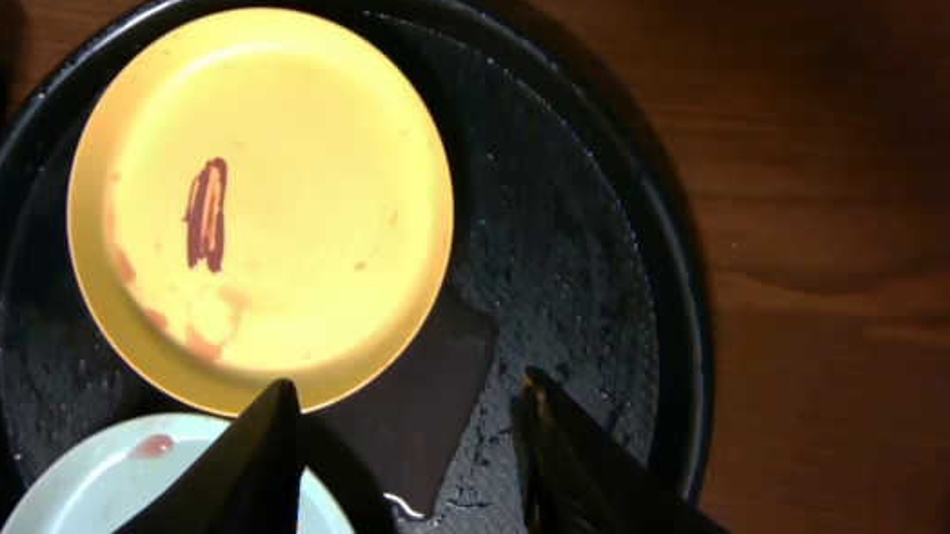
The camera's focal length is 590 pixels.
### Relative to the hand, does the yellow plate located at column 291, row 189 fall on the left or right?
left

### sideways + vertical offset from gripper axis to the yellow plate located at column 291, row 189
left by 49 millimetres, then down by 38 millimetres

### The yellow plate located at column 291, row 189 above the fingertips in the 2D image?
yes

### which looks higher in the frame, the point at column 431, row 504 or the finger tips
the finger tips

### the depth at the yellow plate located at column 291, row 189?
roughly 279 millimetres

